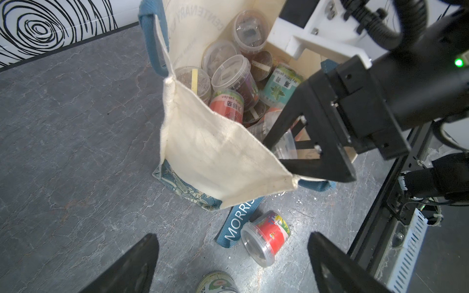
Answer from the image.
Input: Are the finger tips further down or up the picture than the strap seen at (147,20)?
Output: The finger tips are further down in the picture.
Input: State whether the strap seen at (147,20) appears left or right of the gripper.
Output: Left for the strap seen at (147,20).
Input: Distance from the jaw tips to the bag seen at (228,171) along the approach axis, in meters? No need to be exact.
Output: The bag seen at (228,171): 0.08 meters.
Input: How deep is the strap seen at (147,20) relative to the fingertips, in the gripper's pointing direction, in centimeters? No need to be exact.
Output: 11 centimeters in the pointing direction.
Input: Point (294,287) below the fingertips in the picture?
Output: Yes.
